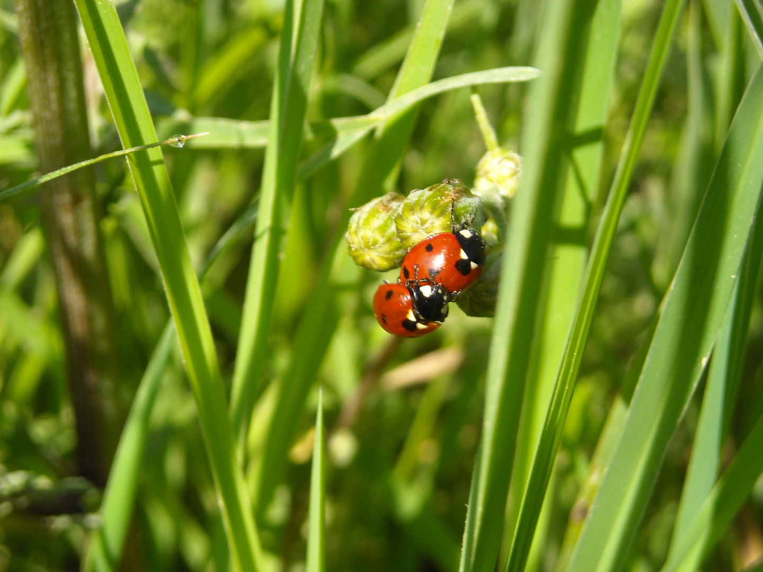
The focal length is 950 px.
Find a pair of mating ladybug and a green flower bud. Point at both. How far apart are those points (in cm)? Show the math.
Pair of mating ladybug: pixel (429, 282), depth ≈ 7.6 cm
Green flower bud: pixel (437, 211), depth ≈ 6.8 cm
Offset in the image plane ≈ 0.5 cm
Depth offset = 7.6 - 6.8 = 0.8 cm
Total distance = √(offset in the image plane² + depth offset²) = √(0.5² + 0.8²) = 0.9 cm
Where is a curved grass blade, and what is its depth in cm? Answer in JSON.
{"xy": [400, 107], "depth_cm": 7.3}
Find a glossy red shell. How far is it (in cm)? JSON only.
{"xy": [440, 263], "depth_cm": 7.2}
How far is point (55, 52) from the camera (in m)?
0.069
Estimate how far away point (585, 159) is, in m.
0.069
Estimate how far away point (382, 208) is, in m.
0.070
